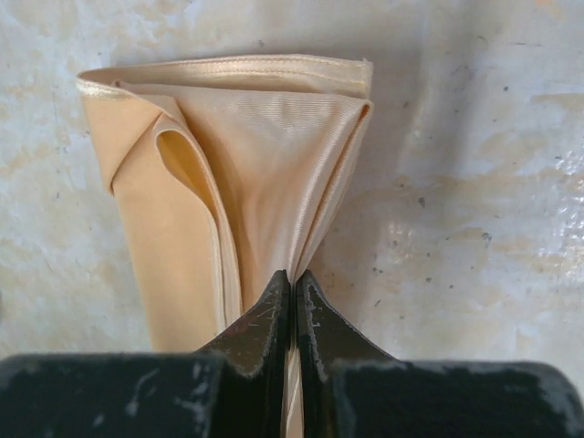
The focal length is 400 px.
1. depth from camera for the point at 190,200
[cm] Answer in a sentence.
The depth is 21.4cm.
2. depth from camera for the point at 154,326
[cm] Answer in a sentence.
The depth is 26.0cm.
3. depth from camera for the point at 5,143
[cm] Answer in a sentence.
The depth is 28.4cm.
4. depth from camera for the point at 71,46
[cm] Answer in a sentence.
The depth is 22.4cm.
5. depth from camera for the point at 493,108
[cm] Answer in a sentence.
The depth is 14.3cm.
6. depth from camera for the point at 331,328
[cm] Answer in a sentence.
The depth is 8.8cm.
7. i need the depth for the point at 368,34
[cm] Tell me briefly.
Close to 15.3cm.
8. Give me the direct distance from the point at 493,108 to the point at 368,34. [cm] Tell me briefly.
Close to 5.5cm.
